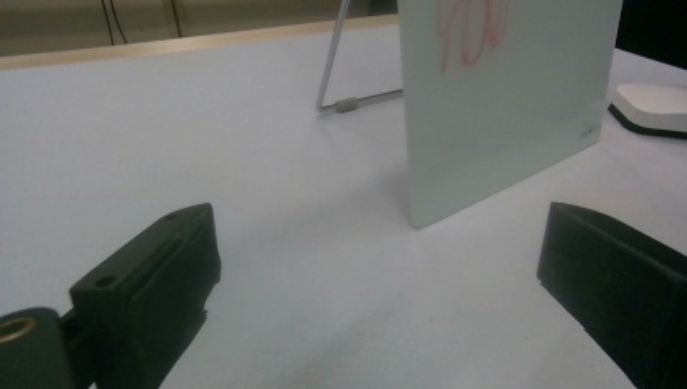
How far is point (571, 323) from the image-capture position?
172mm

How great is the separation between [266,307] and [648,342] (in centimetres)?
14.2

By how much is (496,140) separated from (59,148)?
30.1cm

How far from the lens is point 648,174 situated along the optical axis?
10.78 inches

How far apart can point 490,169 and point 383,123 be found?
0.348 ft

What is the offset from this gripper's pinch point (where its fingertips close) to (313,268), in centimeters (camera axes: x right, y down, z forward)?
(-2.6, 3.1, 7.3)

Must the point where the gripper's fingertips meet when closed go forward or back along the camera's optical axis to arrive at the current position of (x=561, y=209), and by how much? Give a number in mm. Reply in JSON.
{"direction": "back", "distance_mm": 30}

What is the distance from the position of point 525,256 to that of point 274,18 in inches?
63.05

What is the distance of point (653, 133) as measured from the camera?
0.319m

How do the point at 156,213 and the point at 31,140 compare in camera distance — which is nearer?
the point at 156,213

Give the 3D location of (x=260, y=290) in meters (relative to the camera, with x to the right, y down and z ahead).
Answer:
(-0.041, 0.048, 0.174)

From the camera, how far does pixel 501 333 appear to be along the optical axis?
0.166m

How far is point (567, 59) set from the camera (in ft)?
0.799

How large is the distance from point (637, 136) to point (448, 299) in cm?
27.9

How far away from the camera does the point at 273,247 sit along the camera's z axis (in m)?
0.195

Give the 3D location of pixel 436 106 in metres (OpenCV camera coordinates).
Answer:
(0.050, -0.048, 0.191)

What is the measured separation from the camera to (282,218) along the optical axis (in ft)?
0.699

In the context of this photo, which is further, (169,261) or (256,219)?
(256,219)

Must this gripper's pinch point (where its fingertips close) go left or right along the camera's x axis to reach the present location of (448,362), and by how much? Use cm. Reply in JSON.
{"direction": "right", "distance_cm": 3.6}

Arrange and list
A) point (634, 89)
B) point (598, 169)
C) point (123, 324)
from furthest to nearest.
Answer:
1. point (634, 89)
2. point (598, 169)
3. point (123, 324)

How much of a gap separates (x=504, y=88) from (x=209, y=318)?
0.210 meters

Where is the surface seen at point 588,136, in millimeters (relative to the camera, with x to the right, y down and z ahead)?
(206, -49, 293)

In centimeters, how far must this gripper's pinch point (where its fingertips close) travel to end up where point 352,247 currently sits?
8.9

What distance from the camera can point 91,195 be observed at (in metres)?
0.215

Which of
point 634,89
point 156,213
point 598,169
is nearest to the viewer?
point 156,213

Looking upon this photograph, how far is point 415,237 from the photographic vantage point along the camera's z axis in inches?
8.20

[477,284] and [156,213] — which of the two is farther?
[156,213]
